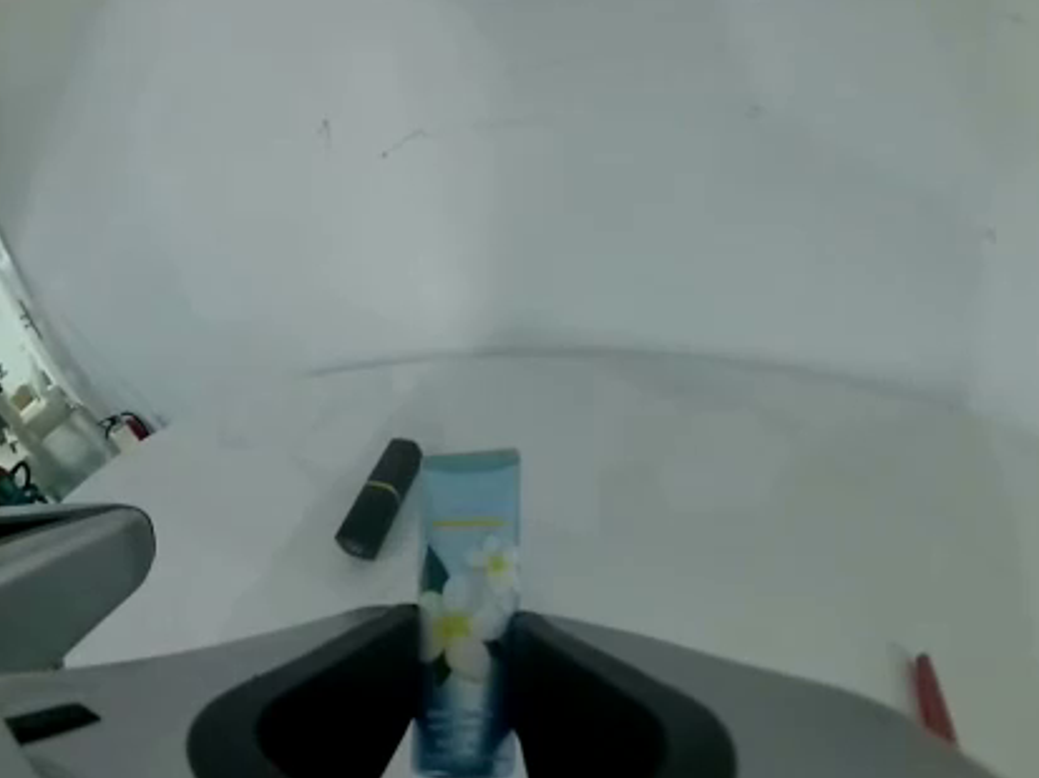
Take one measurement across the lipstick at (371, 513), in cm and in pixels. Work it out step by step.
True size ≈ 7.5 cm
Opposite edges: (351, 555), (409, 440)
Apparent size = √((409 - 351)² + (555 - 440)²) = 129 px
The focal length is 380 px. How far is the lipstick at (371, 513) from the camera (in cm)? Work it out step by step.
Distance = focal length · true size / apparent size = 380 · 7.5 / 129 = 22.1 cm
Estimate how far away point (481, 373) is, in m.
0.302
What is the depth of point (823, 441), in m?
0.177
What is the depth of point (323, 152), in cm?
27.6
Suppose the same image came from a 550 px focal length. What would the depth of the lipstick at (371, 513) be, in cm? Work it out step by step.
Distance = focal length · true size / apparent size = 550 · 7.5 / 129 = 32.0 cm
